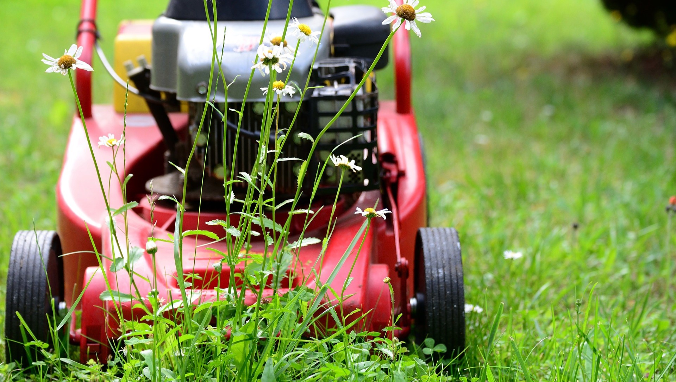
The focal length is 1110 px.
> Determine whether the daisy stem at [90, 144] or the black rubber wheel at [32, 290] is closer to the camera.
The daisy stem is closest.
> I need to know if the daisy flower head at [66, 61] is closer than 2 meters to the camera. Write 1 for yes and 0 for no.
1
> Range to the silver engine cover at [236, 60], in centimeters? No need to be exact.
About 141 centimeters from the camera.
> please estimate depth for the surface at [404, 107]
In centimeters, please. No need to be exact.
It's 186 centimeters away.
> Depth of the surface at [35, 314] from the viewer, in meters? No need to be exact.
Depth: 1.37 meters.
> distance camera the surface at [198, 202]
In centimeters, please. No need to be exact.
155 centimeters, roughly.
